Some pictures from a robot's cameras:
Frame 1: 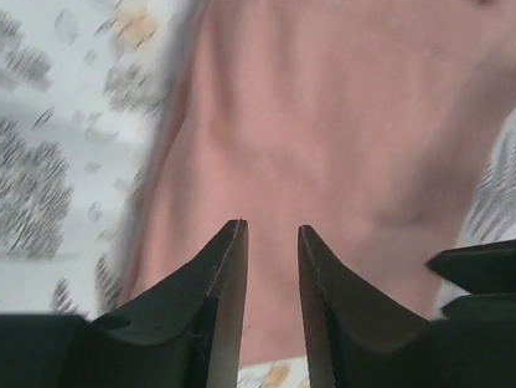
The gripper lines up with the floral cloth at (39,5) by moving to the left.
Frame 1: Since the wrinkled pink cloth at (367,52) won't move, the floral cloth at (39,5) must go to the right in the image to meet it.
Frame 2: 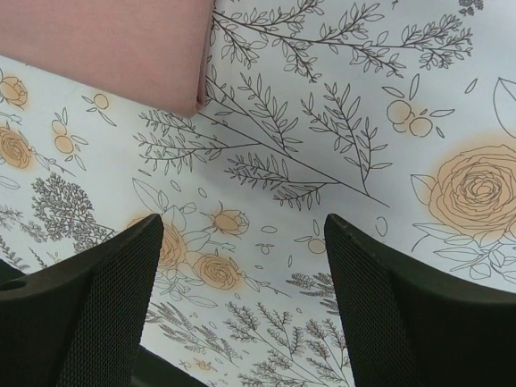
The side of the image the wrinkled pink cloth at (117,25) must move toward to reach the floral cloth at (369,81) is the right.
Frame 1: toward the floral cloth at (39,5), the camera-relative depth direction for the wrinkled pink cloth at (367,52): closer
